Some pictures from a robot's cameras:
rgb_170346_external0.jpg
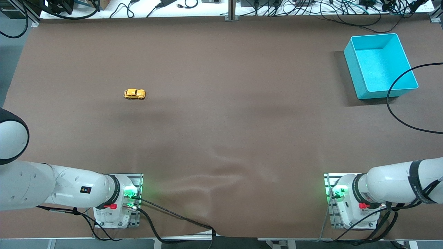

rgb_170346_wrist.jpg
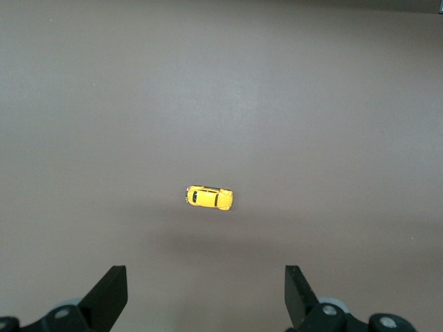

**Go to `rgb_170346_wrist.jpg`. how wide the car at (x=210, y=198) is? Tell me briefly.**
About 1.7 inches across.

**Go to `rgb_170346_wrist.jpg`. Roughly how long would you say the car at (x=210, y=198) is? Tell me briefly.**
close to 4.2 inches

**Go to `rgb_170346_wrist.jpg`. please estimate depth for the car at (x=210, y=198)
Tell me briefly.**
23.9 inches.

